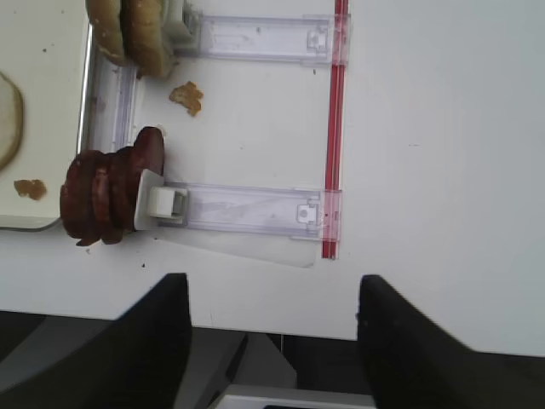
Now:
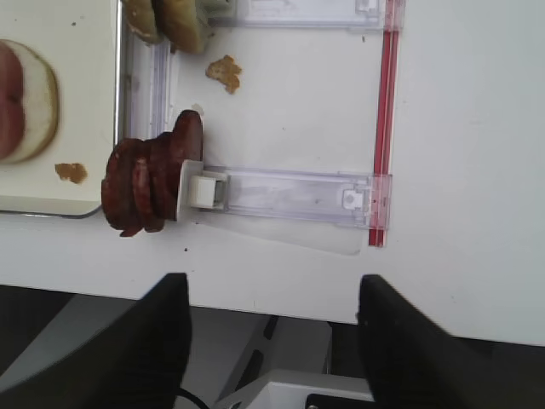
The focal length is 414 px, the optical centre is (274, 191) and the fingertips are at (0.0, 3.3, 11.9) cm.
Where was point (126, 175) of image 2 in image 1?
[86, 183]
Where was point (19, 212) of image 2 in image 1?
out of view
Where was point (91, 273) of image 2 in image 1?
[45, 291]
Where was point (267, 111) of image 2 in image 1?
[227, 132]
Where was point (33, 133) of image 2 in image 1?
out of view
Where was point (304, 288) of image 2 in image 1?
[261, 301]
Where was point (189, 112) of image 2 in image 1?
[151, 128]
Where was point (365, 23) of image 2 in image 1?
[315, 57]
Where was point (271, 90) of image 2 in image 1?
[230, 114]
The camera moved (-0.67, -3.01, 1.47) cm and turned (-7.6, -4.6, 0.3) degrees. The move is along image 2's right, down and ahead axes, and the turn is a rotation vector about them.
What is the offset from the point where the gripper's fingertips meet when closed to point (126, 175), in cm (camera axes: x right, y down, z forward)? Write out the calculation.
In image 1: (86, 183)
Lens distortion: small
With the camera's turn undone = (86, 183) rotated by (7.6, 4.6, -0.3) degrees = (123, 130)
Shift in y = 130 - 175 = -45 px
Pixels from centre = 130 - 191 = -61 px
Depth = (focal length * move down - pixels from centre * move ahead) / shift = (414 * (-3.01) - (-61) * 1.47) / (-45) = (-1246.14 - (-89.67)) / (-45) = -1156.47 / (-45) = 25.7 cm
Right of the camera = (x - centre x) * depth / focal length = (126 - 274) * 25.7 / 414 = -9.2 cm
Down from the camera = (y - centre y) * depth / focal length = (175 - 191) * 25.7 / 414 = -1.0 cm
Offset = (right, down, depth) - fingertips = (-9.2, -1.0, 25.7) - (0.0, 3.3, 11.9) = (-9.2, -4.3, 13.8) cm
Between the fingers? no
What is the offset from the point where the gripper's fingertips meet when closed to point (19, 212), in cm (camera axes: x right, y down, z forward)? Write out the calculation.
In image 1: out of view, so can't triangulate
Estimated depth: about 29.9 cm
Right of the camera: about -18.2 cm
Down from the camera: about 1.5 cm
Offset = (right, down, depth) - fingertips = (-18.2, 1.5, 29.9) - (0.0, 3.3, 11.9) = (-18.2, -1.8, 18.0) cm
Between the fingers? no
